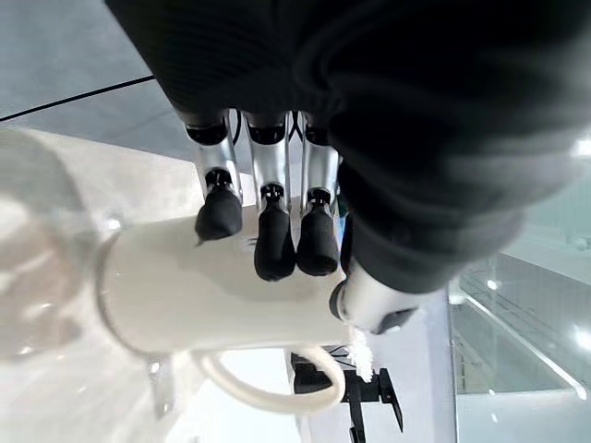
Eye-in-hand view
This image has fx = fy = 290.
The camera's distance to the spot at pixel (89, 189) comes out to 149 mm.
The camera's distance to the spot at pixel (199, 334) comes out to 153 mm.
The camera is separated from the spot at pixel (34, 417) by 107 mm.
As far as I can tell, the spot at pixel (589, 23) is 37 mm from the camera.
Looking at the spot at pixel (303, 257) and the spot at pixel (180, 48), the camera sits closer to the spot at pixel (180, 48).
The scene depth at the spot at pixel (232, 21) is 51 mm.
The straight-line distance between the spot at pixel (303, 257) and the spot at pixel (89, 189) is 118 mm.
